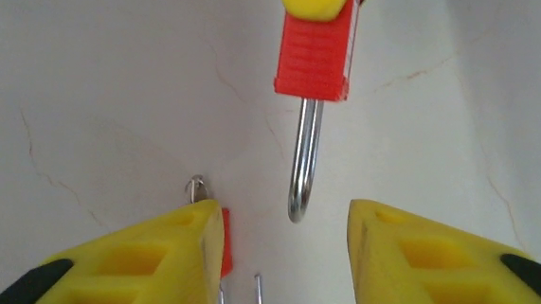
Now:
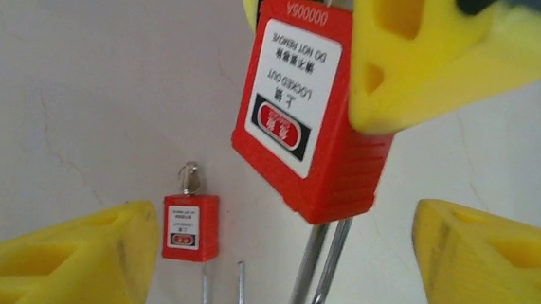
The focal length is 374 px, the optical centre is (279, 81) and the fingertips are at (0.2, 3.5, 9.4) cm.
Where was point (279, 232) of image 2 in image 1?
[296, 241]
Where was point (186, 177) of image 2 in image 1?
[193, 192]
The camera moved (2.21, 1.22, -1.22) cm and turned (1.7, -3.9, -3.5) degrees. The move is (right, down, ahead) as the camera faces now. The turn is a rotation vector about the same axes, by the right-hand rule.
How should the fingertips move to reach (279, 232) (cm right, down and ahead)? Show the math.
In image 1: (296, 241)
Lens distortion: small
Corrected for the turn = (296, 241) rotated by (-1.7, 3.9, 3.5) degrees = (312, 257)
Disparity in x = 312 - 279 = 33 px
Pixels from centre = 312 - 279 = 33 px
Depth = (focal length · move right - pixels from centre · move ahead) / disparity = (374 · 2.21 - 33 · (-1.22)) / 33 = (826.54 - (-40.26)) / 33 = 866.8 / 33 = 26.3 cm
Right of the camera = (x - centre x) · depth / focal length = (279 - 279) · 26.3 / 374 = 0.0 cm
Down from the camera = (y - centre y) · depth / focal length = (232 - 81) · 26.3 / 374 = 10.6 cm
Offset = (right, down, depth) - fingertips = (0.0, 10.6, 26.3) - (0.2, 3.5, 9.4) = (-0.2, 7.1, 16.9) cm
Is that point where the fingertips would close? no
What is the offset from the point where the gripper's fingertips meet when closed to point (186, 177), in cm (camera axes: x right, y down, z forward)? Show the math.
In image 1: (193, 192)
Lens distortion: small
Corrected for the turn = (193, 192) rotated by (-1.7, 3.9, 3.5) degrees = (212, 198)
Disparity in x = 212 - 186 = 26 px
Pixels from centre = 212 - 279 = -67 px
Depth = (focal length · move right - pixels from centre · move ahead) / disparity = (374 · 2.21 - (-67) · (-1.22)) / 26 = (826.54 - 81.74) / 26 = 744.8 / 26 = 28.6 cm
Right of the camera = (x - centre x) · depth / focal length = (186 - 279) · 28.6 / 374 = -7.1 cm
Down from the camera = (y - centre y) · depth / focal length = (177 - 81) · 28.6 / 374 = 7.3 cm
Offset = (right, down, depth) - fingertips = (-7.1, 7.3, 28.6) - (0.2, 3.5, 9.4) = (-7.3, 3.8, 19.2) cm
Is that point where the fingertips would close? no
